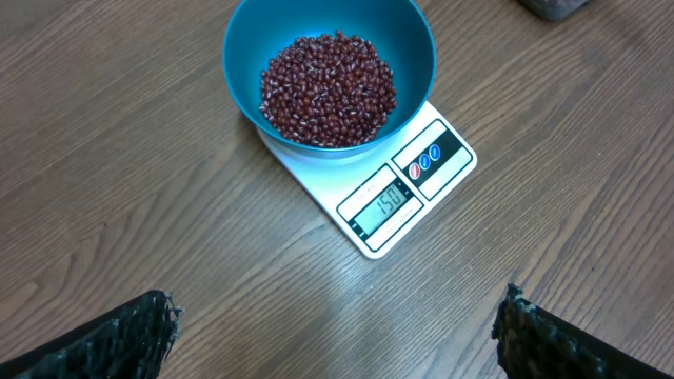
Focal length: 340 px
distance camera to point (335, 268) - 12.7 in.
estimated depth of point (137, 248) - 12.6 in.
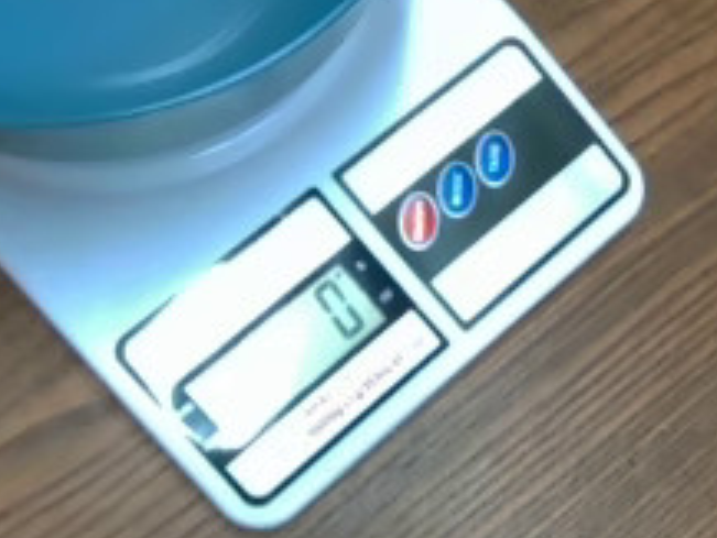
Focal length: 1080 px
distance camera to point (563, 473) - 11.8 in.
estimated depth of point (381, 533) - 11.6 in.
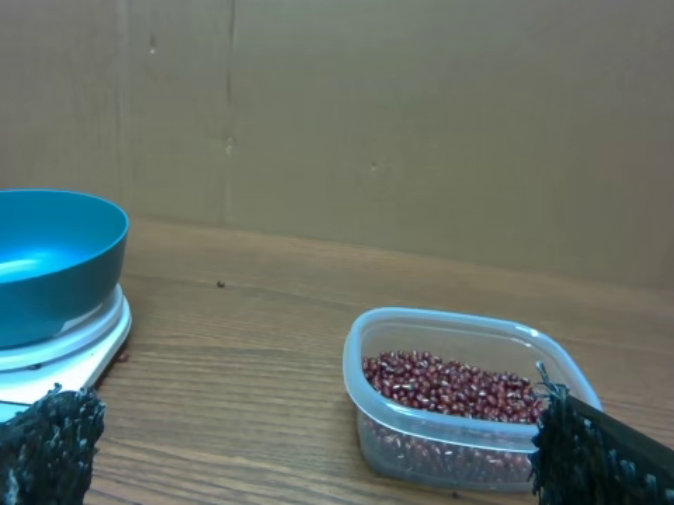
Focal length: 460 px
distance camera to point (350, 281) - 21.2 in.
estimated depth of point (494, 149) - 22.7 in.
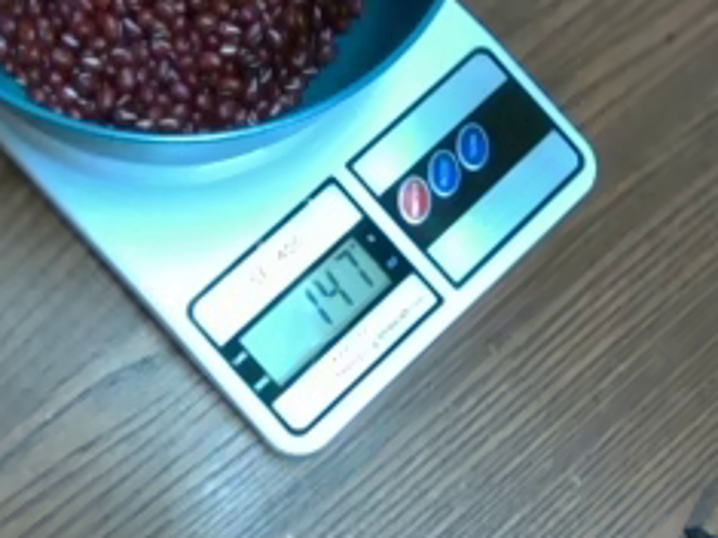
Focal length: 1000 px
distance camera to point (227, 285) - 12.5 in.
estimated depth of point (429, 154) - 13.5 in.
